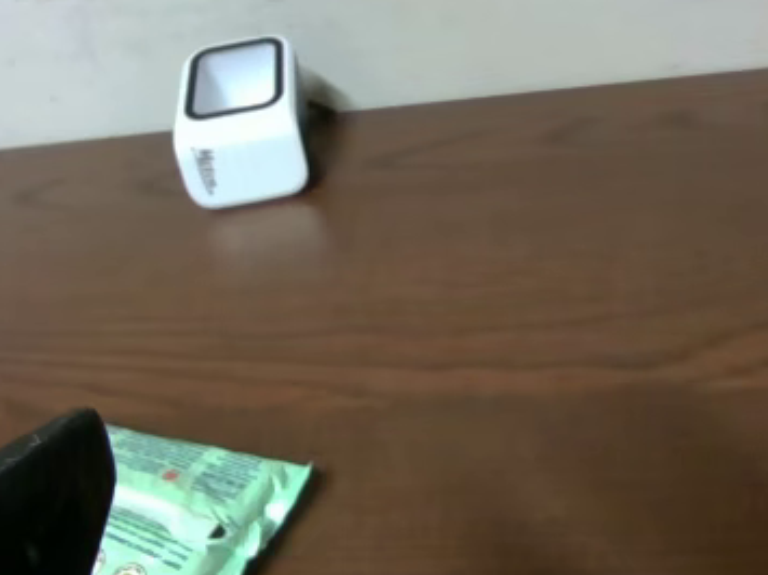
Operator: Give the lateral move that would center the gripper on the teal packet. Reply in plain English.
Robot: For the fingers to line up with the teal packet, the hand should shift 9.6 centimeters left.
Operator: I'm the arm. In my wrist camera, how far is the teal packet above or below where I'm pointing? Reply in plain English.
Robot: The vertical component of the teal packet's offset from the gripper axis, in the wrist image, is 13.0 centimeters down.
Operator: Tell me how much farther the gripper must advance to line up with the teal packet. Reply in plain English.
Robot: The approach-axis offset between the TCP and the teal packet is 11.9 centimeters.
